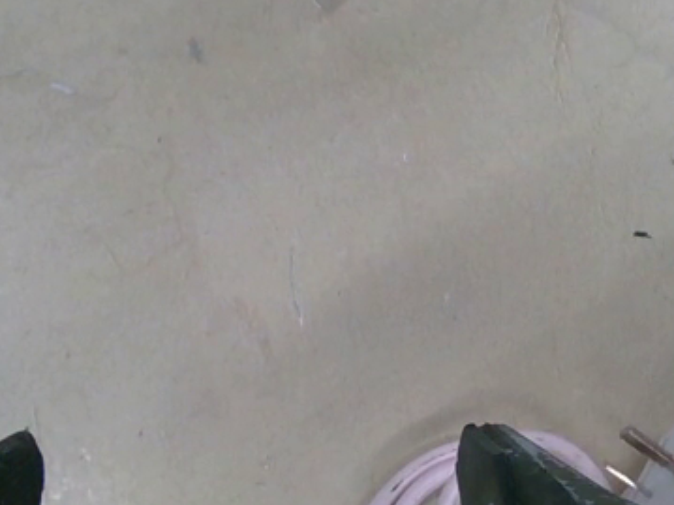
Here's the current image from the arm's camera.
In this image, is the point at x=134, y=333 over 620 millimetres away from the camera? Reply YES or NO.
NO
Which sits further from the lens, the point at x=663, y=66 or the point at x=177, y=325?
point at x=663, y=66
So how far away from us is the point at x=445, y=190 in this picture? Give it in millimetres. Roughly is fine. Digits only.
321
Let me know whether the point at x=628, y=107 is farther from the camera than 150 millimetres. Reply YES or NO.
YES
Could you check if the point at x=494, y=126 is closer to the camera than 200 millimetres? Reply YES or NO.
NO
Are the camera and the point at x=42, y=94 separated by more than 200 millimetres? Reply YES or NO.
YES
